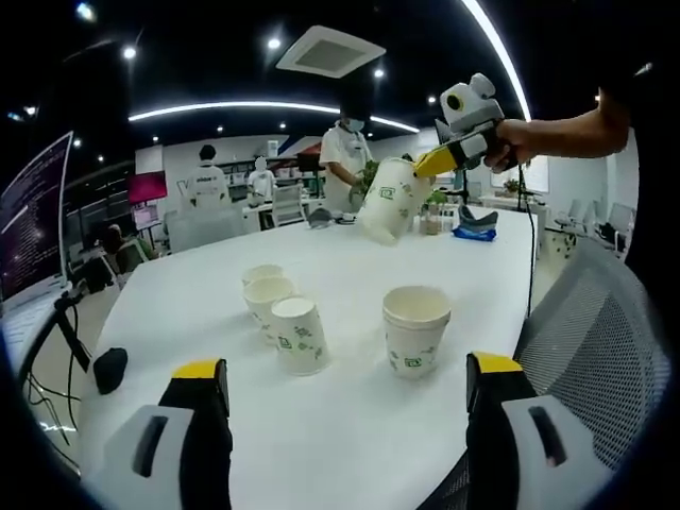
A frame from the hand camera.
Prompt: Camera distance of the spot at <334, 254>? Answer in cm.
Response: Estimated at 70.1 centimeters.

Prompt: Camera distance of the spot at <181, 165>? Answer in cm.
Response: Estimated at 375.7 centimeters.

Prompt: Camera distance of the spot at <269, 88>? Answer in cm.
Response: Estimated at 285.8 centimeters.

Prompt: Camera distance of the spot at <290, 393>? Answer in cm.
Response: Estimated at 21.6 centimeters.

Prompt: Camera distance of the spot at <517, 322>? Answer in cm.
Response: Estimated at 27.9 centimeters.

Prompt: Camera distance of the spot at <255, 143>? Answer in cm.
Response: Estimated at 490.2 centimeters.

